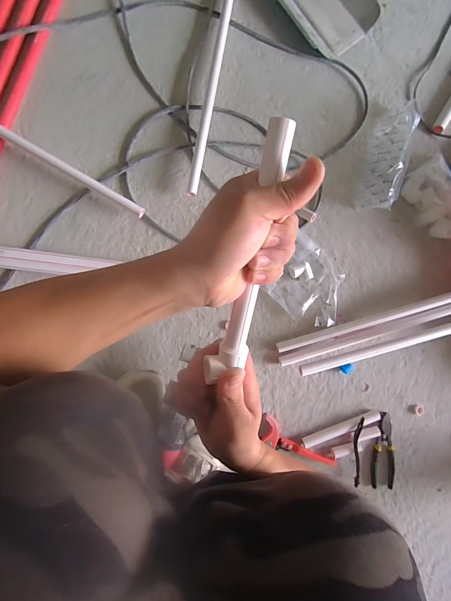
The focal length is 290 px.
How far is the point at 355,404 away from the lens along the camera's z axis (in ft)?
2.052

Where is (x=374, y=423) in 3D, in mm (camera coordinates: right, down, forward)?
(319, 264, 613)

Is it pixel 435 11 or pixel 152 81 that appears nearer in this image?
pixel 152 81

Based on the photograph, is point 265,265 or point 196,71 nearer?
point 265,265

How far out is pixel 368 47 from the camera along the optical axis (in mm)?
662

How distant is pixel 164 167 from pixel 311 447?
0.675 metres

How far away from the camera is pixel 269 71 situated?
63.4 centimetres

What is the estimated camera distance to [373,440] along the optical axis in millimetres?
617

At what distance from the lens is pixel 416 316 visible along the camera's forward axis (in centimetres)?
61.1

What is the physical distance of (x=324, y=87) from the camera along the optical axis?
0.639 meters

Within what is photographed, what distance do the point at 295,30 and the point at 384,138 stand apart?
303 mm

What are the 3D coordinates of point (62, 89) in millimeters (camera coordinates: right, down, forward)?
(-330, -426, 576)

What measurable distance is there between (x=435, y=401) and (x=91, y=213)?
2.807 ft

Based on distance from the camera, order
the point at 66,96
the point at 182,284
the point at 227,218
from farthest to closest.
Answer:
the point at 66,96 → the point at 182,284 → the point at 227,218

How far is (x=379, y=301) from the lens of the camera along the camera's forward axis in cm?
63.3

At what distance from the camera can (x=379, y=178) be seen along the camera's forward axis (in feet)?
1.916

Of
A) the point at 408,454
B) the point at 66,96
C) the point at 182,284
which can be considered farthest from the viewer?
the point at 408,454

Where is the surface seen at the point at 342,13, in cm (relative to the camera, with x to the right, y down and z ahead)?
(25.9, -63.6, 63.2)

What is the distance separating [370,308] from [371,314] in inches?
0.62

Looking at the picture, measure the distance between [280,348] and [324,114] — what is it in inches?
20.91

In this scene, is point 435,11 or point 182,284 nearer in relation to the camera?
point 182,284

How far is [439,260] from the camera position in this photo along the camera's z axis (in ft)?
2.123

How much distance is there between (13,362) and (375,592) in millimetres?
279
